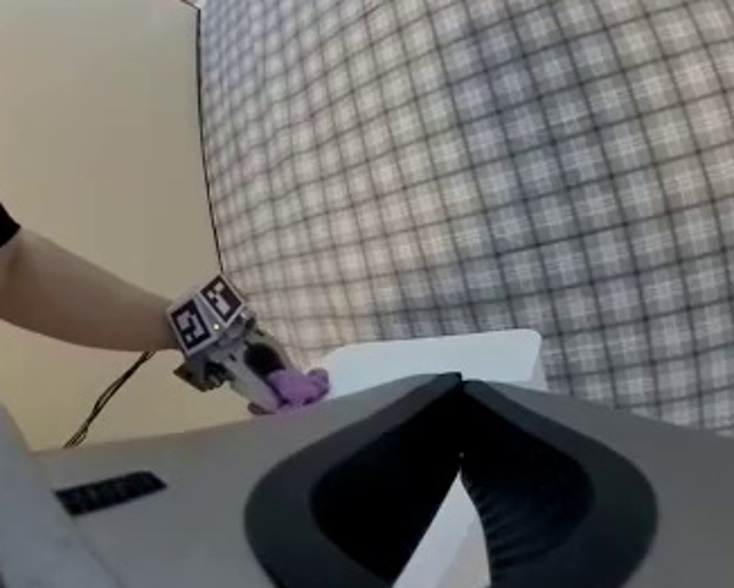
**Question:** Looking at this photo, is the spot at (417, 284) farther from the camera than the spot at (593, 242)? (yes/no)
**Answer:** yes

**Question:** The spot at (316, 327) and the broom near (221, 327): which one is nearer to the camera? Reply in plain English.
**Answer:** I don't see any broom in this image.

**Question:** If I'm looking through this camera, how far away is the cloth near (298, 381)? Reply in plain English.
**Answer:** It's roughly 18.3in from the lens.

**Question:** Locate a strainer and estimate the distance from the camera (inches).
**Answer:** There isn't a strainer in this view.

